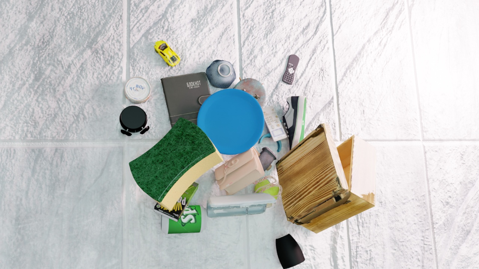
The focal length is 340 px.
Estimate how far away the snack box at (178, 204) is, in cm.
108.9
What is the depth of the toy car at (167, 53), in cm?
119.5
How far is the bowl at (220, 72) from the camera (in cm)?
122.8
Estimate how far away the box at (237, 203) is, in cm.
110.2
